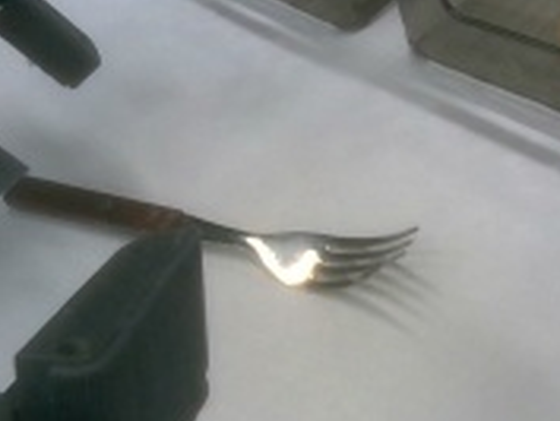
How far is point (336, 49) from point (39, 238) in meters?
0.161

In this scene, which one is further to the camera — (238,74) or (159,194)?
(238,74)

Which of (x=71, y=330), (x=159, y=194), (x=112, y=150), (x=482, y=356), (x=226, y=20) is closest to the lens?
(x=71, y=330)

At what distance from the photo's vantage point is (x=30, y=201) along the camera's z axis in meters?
0.324

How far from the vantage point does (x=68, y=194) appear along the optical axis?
315mm

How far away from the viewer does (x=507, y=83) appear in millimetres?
269

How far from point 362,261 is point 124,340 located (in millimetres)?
174

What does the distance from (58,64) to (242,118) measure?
0.263ft

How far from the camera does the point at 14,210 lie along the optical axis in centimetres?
33.2

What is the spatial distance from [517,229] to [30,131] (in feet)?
0.853

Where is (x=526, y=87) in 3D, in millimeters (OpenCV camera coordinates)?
(96, -48, 260)

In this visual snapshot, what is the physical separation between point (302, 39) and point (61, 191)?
0.447 feet

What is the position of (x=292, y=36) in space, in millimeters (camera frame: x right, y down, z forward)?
(7, -88, 354)

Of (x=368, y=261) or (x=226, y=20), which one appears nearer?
(x=368, y=261)

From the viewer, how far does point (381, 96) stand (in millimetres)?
299

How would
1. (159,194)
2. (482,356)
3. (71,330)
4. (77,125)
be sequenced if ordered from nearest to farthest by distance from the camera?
(71,330) < (482,356) < (159,194) < (77,125)

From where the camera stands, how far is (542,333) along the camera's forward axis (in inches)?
7.86

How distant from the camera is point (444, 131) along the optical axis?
0.889ft

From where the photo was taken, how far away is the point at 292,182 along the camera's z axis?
0.924 feet

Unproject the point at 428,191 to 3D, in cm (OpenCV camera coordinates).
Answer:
(5.6, -0.7, 25.3)

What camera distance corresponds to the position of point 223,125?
323 millimetres

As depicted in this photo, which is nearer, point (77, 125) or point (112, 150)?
point (112, 150)

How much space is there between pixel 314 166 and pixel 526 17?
11.6 centimetres
